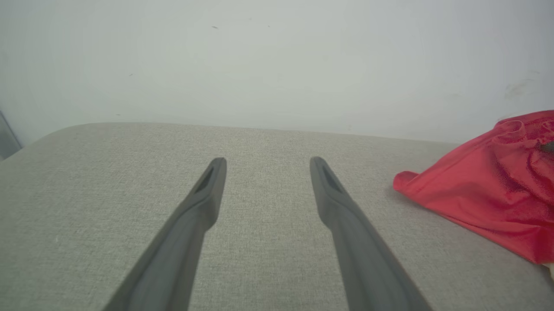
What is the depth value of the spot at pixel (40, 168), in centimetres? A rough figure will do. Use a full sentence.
By my estimate, the spot at pixel (40, 168) is 27 cm from the camera.

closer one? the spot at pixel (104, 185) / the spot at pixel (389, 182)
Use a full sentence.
Comparing the spot at pixel (104, 185) and the spot at pixel (389, 182), the smaller distance from the camera belongs to the spot at pixel (104, 185).

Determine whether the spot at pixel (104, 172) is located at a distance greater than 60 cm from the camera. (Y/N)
N

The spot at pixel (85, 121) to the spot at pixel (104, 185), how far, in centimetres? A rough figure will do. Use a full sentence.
From the spot at pixel (85, 121) to the spot at pixel (104, 185) it is 47 cm.

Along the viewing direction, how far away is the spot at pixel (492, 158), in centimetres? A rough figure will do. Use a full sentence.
Seen from the camera, the spot at pixel (492, 158) lies at a depth of 23 cm.

